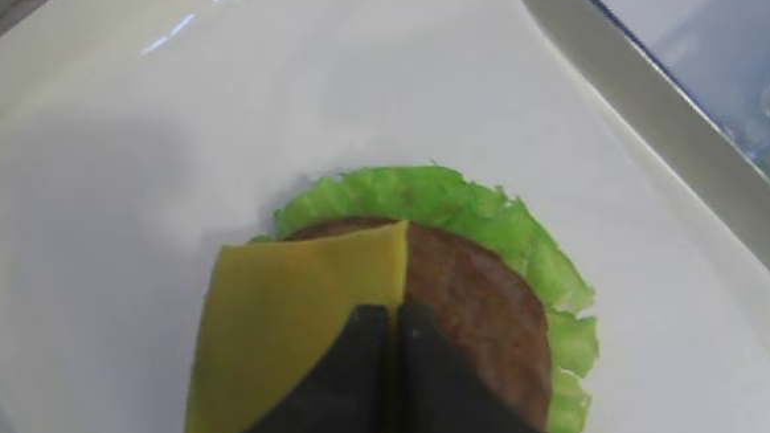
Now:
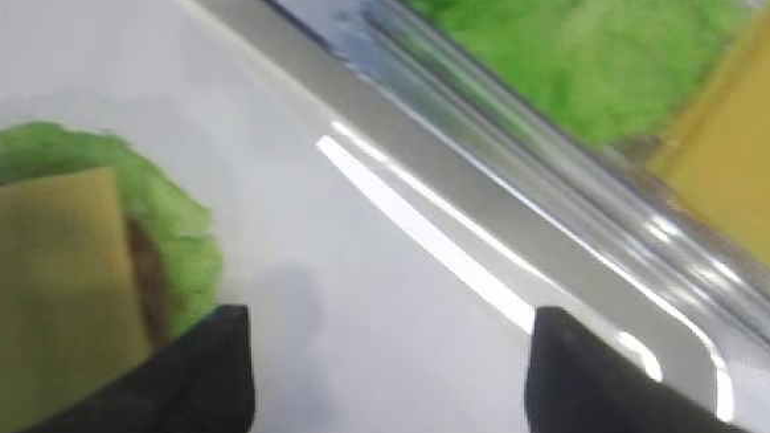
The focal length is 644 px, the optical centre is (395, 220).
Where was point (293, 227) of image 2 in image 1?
[645, 318]
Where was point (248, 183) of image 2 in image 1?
[606, 262]
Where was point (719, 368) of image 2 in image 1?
out of view
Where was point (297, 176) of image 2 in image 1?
[659, 266]
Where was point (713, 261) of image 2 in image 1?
out of view
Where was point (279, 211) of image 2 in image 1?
[634, 298]
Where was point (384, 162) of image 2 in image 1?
[759, 271]
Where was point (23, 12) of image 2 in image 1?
[421, 55]
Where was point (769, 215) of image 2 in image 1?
out of view
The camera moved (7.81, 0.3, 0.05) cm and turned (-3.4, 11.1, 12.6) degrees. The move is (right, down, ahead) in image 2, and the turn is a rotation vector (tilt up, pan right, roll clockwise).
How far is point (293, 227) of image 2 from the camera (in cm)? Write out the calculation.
Match in image 1: (645, 318)
Lens distortion: small
Corrected for the turn = (645, 318) rotated by (3.4, -11.1, -12.6) degrees = (520, 235)
Disparity in x = 520 − 293 = 227 px
Pixels from centre = 520 − 395 = 125 px
Depth = (focal length × move right − pixels from centre × move ahead) / disparity = (644 × 7.81 − 125 × 0.05) / 227 = (5029.64 − 6.25) / 227 = 5023.39 / 227 = 22.1 cm
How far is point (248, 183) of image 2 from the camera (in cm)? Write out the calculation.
Match in image 1: (606, 262)
Lens distortion: small
Corrected for the turn = (606, 262) rotated by (3.4, -11.1, -12.6) degrees = (475, 191)
Disparity in x = 475 − 248 = 227 px
Pixels from centre = 475 − 395 = 80 px
Depth = (focal length × move right − pixels from centre × move ahead) / disparity = (644 × 7.81 − 80 × 0.05) / 227 = (5029.64 − 4) / 227 = 5025.64 / 227 = 22.1 cm
